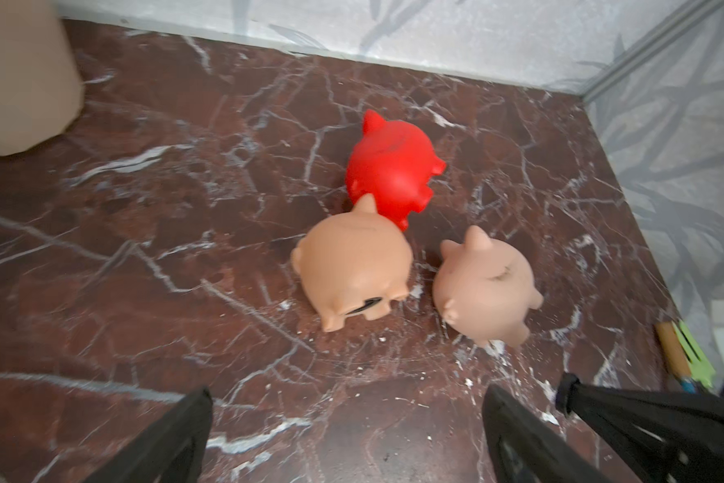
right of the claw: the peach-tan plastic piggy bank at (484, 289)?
Yep
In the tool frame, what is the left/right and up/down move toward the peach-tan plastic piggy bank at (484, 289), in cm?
Right by 14.8 centimetres; down by 8.3 centimetres
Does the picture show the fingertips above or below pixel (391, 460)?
Above
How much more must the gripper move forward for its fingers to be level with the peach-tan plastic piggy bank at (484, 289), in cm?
17.7 centimetres
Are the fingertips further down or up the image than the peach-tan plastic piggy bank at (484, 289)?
Down
